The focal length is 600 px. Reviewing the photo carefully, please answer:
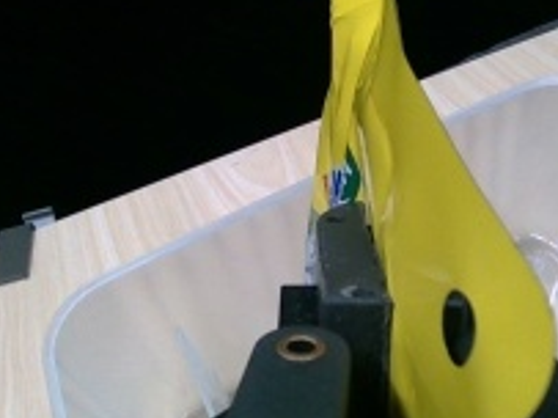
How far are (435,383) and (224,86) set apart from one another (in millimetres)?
860

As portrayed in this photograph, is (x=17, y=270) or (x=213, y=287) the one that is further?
(x=17, y=270)

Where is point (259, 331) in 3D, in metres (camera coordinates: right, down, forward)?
(-0.008, 0.056, 0.272)

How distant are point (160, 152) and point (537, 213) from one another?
2.358 ft

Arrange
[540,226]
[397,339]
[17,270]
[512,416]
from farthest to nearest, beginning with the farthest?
1. [17,270]
2. [540,226]
3. [397,339]
4. [512,416]

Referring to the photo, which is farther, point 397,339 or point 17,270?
point 17,270

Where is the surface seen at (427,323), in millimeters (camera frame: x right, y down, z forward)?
(18, 14, 72)

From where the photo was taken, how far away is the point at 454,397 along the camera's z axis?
6.6cm

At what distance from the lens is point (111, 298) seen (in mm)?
226

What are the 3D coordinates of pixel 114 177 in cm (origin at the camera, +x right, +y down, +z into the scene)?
(-25.1, -4.8, 93.0)

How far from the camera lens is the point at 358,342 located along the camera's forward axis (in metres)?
0.08

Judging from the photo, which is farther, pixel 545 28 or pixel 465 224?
pixel 545 28

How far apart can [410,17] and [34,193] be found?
2.182 ft

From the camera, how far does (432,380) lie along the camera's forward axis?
0.229 ft

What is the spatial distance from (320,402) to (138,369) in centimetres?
19.6

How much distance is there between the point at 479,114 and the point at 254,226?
107 mm

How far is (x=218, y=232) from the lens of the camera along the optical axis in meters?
0.23

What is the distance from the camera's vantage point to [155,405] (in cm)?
25.7

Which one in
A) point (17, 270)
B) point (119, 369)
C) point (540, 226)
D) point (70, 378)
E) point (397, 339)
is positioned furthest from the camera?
point (17, 270)

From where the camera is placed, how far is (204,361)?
26.7 cm

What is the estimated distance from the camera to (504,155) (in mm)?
269

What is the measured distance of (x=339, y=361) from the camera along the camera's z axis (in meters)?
0.07
